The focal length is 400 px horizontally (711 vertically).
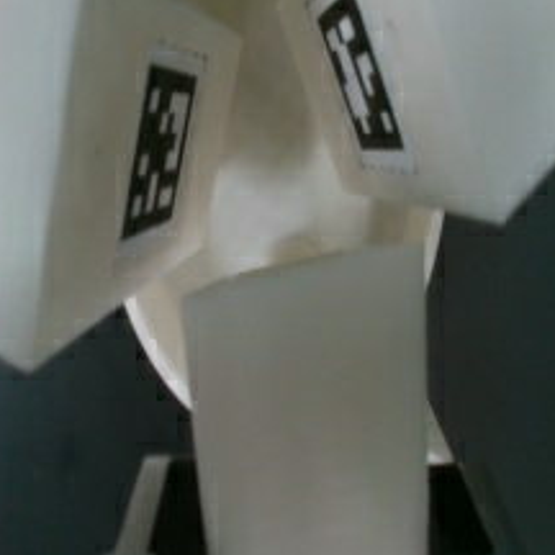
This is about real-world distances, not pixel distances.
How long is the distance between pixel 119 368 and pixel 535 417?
16.8 cm

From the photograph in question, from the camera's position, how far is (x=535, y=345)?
0.523ft

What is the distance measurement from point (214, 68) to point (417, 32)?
0.054 meters

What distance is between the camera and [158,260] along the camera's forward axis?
0.091m

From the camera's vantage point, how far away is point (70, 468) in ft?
0.556

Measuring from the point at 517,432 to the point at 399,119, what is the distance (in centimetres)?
13.5

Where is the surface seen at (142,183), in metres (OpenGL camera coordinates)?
(-0.025, 0.010, -0.076)

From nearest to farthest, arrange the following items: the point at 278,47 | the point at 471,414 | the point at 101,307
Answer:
the point at 101,307 < the point at 278,47 < the point at 471,414

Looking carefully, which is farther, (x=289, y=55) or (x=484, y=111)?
(x=289, y=55)

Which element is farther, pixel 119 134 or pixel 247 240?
pixel 247 240

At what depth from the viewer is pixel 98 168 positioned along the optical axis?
0.062 m

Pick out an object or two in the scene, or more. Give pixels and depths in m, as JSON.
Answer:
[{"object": "seat", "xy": [263, 222], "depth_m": 0.142}]

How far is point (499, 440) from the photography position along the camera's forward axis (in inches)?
6.57

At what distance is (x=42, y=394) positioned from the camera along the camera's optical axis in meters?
0.163

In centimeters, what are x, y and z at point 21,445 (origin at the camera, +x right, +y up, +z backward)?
(-10.4, -3.9, -16.8)

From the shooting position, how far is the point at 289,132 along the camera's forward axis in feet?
0.446

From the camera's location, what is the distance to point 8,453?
16.8 centimetres
